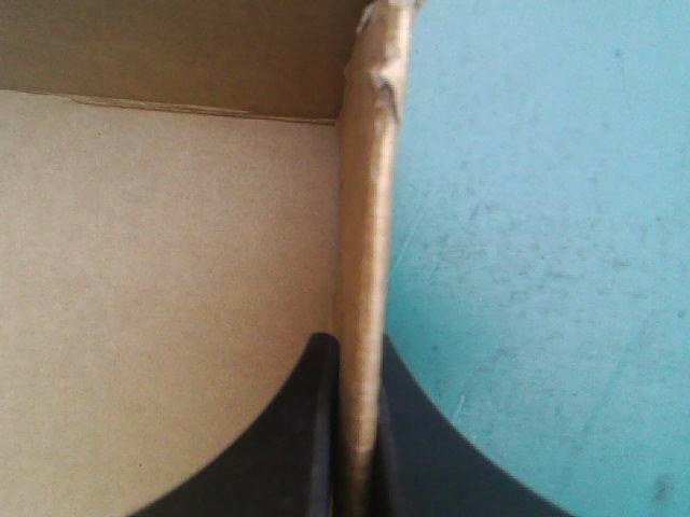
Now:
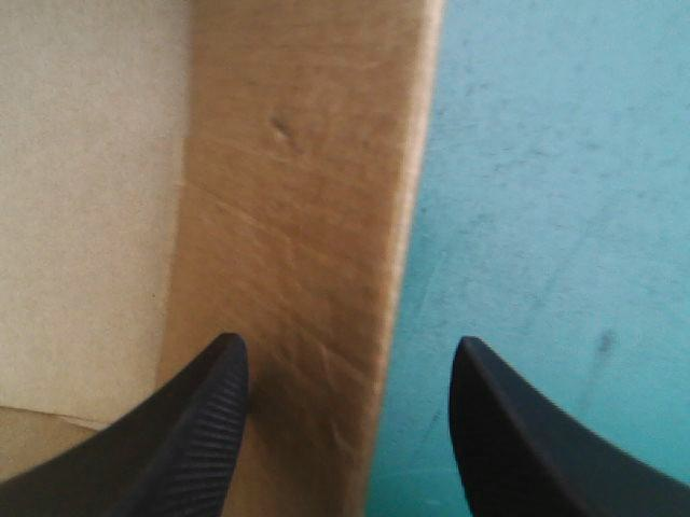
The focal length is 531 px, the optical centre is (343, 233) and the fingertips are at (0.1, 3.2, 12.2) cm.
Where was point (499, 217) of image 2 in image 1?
[522, 350]
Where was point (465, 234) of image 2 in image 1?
[484, 372]
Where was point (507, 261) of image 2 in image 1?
[536, 400]
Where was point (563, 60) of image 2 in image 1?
[575, 173]
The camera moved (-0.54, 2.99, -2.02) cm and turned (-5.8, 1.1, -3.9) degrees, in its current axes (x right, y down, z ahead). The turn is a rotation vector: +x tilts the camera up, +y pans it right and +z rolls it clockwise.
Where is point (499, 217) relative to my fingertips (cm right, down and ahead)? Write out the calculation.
Match in image 1: (522, 350)
Lens distortion: small
With the camera's turn undone = (522, 350) rotated by (5.8, -1.1, 3.9) degrees = (501, 305)
Parallax in y = 305 − 217 = 88 px
Pixels from centre = 305 − 233 = 72 px
Depth = (focal length × move down − pixels from centre × move ahead) ÷ parallax = (531 × 2.99 − 72 × (-2.02)) ÷ 88 = (1587.69 − (-145.44)) ÷ 88 = 1733.13 ÷ 88 = 19.7 cm
Right of the camera = (x − centre x) × depth ÷ focal length = (499 − 343) × 19.7 ÷ 531 = 5.8 cm
Down from the camera = (y − centre y) × depth ÷ focal length = (217 − 233) × 19.7 ÷ 531 = -0.6 cm
Offset = (right, down, depth) − fingertips = (5.8, -0.6, 19.7) − (0.1, 3.2, 12.2) = (5.7, -3.8, 7.5) cm
If I closed now, would that point be between the fingertips? no
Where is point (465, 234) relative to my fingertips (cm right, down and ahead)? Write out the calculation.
Match in image 1: (484, 372)
Lens distortion: small
With the camera's turn undone = (484, 372) rotated by (5.8, -1.1, 3.9) degrees = (463, 324)
Parallax in y = 324 − 234 = 90 px
Pixels from centre = 324 − 233 = 91 px
Depth = (focal length × move down − pixels from centre × move ahead) ÷ parallax = (531 × 2.99 − 91 × (-2.02)) ÷ 90 = (1587.69 − (-183.82)) ÷ 90 = 1771.51 ÷ 90 = 19.7 cm
Right of the camera = (x − centre x) × depth ÷ focal length = (465 − 343) × 19.7 ÷ 531 = 4.5 cm
Down from the camera = (y − centre y) × depth ÷ focal length = (234 − 233) × 19.7 ÷ 531 = 0.0 cm
Offset = (right, down, depth) − fingertips = (4.5, 0.0, 19.7) − (0.1, 3.2, 12.2) = (4.4, -3.2, 7.5) cm
If I closed now, would that point be between the fingertips? no
